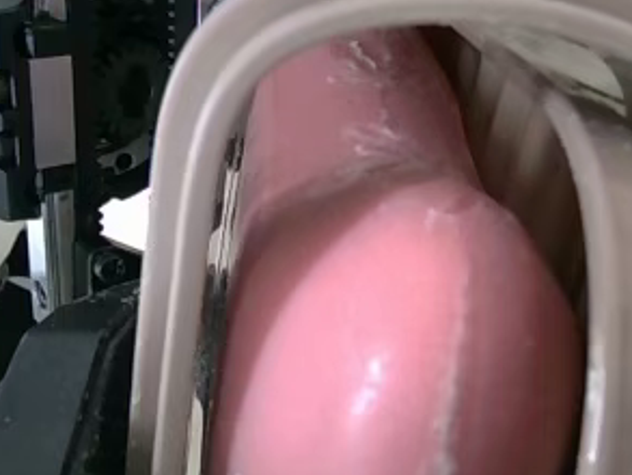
<question>How far off is the spot at (156, 426) from whoever took this picture? Round it.</question>
<answer>6 centimetres.</answer>
<question>Could you figure out which of the spot at (70, 201) and the spot at (462, 260) is farther away?</question>
<answer>The spot at (70, 201).</answer>
<question>What's the camera's distance to the pink soap bar at (389, 437)? Round it.</question>
<answer>5 centimetres.</answer>
<question>How far away does the spot at (503, 134) sit from the point where this was shot? Round it.</question>
<answer>7 centimetres.</answer>
<question>How far does the spot at (85, 443) lie from the point of view of this shot? Round it.</question>
<answer>6 centimetres.</answer>
<question>Camera-to-spot at (184, 333) range? Round it.</question>
<answer>6 centimetres.</answer>
